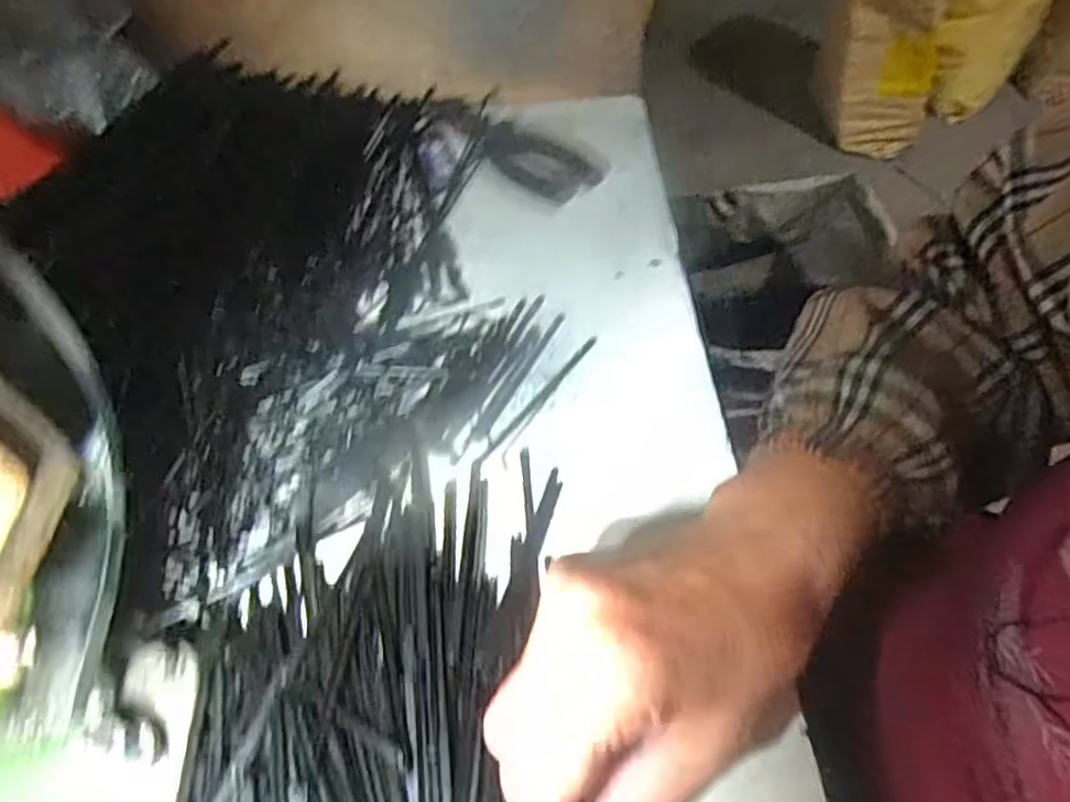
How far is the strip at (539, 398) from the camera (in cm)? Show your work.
Edges: (596, 340), (476, 464)
Real span ≈ 9.1 cm
Apparent span = √((596 − 476)² + (464 − 340)²) = 173 px
Focal length ≈ 670 px
Distance from the camera = focal length × real span ÷ apparent span = 670 × 9.1 ÷ 173 = 35.2 cm
